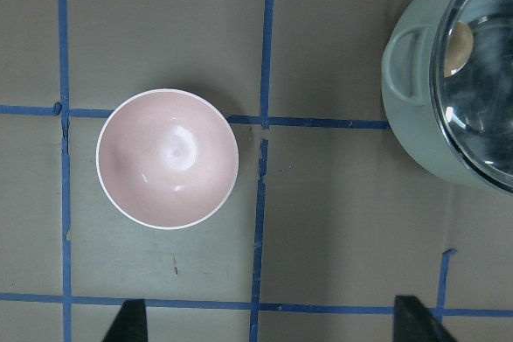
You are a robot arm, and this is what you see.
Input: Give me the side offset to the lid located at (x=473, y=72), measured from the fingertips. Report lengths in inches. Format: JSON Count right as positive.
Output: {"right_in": 9.9}
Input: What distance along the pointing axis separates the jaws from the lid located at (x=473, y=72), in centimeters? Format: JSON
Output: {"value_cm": 30.3}
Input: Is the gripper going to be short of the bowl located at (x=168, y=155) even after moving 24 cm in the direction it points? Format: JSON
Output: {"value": true}
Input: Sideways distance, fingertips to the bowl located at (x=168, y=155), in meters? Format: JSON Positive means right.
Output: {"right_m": -0.094}
